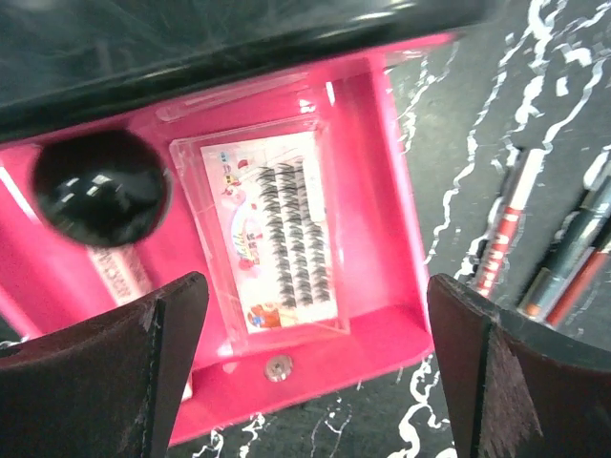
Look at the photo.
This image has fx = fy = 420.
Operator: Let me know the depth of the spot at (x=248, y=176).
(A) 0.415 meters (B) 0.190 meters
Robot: (B) 0.190 meters
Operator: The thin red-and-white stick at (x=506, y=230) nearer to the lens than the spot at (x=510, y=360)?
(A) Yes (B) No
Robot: (B) No
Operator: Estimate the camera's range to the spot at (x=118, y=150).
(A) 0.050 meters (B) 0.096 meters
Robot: (B) 0.096 meters
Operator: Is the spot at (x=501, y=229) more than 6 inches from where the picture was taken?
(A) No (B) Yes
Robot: (B) Yes
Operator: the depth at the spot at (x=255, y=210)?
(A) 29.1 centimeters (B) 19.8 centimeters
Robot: (B) 19.8 centimeters
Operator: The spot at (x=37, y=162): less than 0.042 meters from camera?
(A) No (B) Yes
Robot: (A) No
